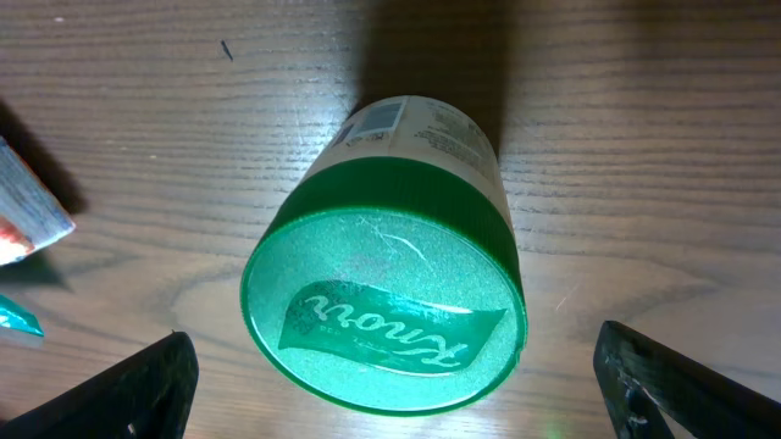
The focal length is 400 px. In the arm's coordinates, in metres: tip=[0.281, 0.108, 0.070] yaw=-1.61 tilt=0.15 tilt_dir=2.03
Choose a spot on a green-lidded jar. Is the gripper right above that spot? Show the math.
Green-lidded jar: at (383, 309)
Where the gripper would land: (387, 357)
Offset right in the picture ≈ -0.001 m
Offset up in the picture ≈ 0.015 m
Picture right, in the arm's axes = (cos(yaw), sin(yaw)) = (cos(-1.61), sin(-1.61)) = (-0.039, -0.999)
Picture up, in the arm's axes = (-sin(yaw), cos(yaw)) = (0.999, -0.039)
Move = offset right × picture right + offset up × picture up = -0.001 × (-0.039, -0.999) + 0.015 × (0.999, -0.039) = (0.015, 0.000) m
Target = tip + move = (0.281, 0.108) + (0.015, 0.000) = (0.296, 0.108) m
Length of the move = √(0.015² + 0.000²) = 0.015 m
Lined up (within 0.02 m)? 0.015 < 0.02, so yes
